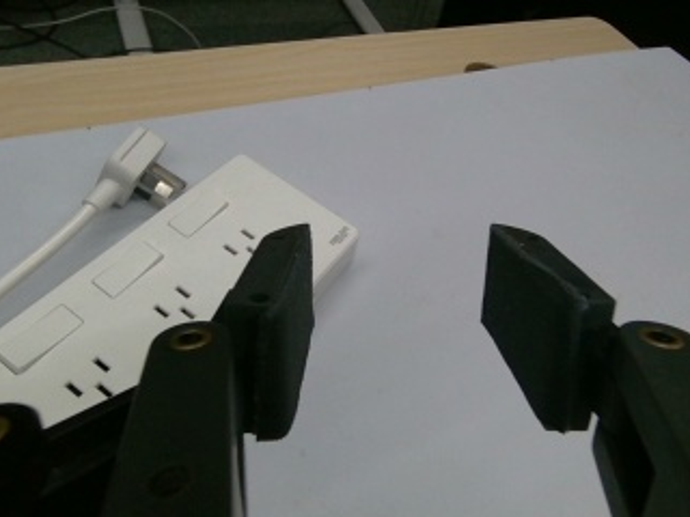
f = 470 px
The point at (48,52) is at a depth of 52.2 inches.
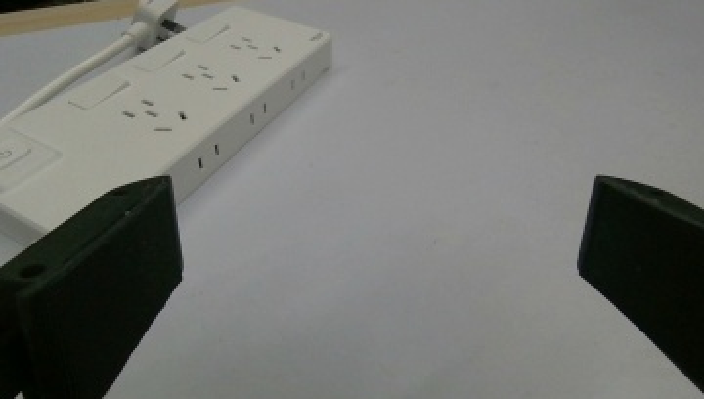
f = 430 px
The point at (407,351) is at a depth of 6.5 inches.
